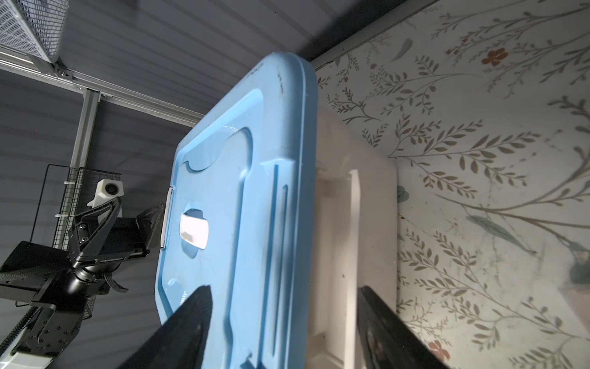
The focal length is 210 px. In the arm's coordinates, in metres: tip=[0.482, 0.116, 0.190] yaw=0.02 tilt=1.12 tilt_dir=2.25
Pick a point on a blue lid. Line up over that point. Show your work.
Blue lid: at (244, 159)
Where the gripper would land: (281, 297)
Offset right in the image ≈ -0.033 m
Offset up in the image ≈ 0.074 m
Image right, in the arm's axes = (cos(yaw), sin(yaw)) = (cos(0.02), sin(0.02)) = (1.000, 0.020)
Image up, in the arm's axes = (-sin(yaw), cos(yaw)) = (-0.020, 1.000)
Move = offset right × image right + offset up × image up = -0.033 × (1.000, 0.020) + 0.074 × (-0.020, 1.000) = (-0.034, 0.073) m
Goal = tip + move = (0.482, 0.116) + (-0.034, 0.073) = (0.448, 0.189) m
Length of the move = √((-0.034)² + 0.073²) = 0.081 m
Lined up to begin with (within 0.02 m)? 0.081 ≥ 0.02, so no
